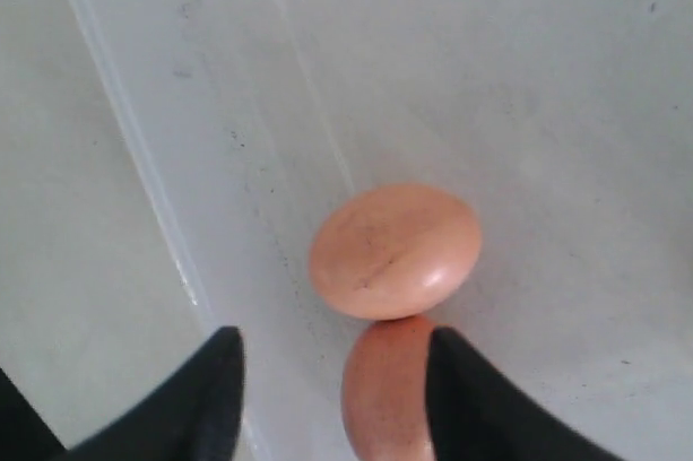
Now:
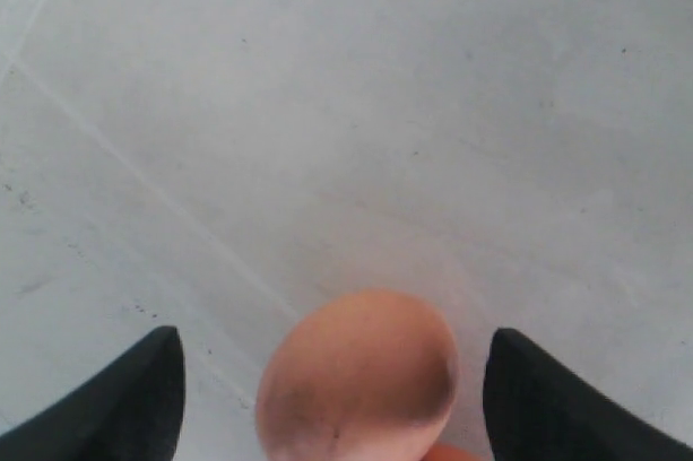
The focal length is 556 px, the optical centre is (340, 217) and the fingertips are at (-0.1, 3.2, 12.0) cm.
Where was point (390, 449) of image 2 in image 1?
[421, 287]
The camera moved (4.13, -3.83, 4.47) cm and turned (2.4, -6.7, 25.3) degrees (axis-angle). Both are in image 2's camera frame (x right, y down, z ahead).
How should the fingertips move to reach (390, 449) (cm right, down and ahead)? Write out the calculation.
Match in image 1: (421, 287)
Lens distortion: small
Without the rotation = (421, 287) rotated by (-2.4, 6.7, -25.3) degrees = (516, 255)
Disparity in y = 255 - 449 = -194 px
Pixels from centre = 255 - 217 = 38 px
Depth = (focal length × move down - pixels from centre × move ahead) / disparity = (556 × (-3.83) - 38 × 4.47) / (-194) = (-2129.48 - 169.86) / (-194) = -2299.34 / (-194) = 11.9 cm
Right of the camera = (x - centre x) × depth / focal length = (390 - 340) × 11.9 / 556 = 1.1 cm
Down from the camera = (y - centre y) × depth / focal length = (449 - 217) × 11.9 / 556 = 5.0 cm
From the fingertips = (right, down, depth) - fingertips = (1.1, 5.0, 11.9) - (-0.1, 3.2, 12.0) = (1.2, 1.8, -0.1) cm
Would closing now pinch that exact spot? maybe
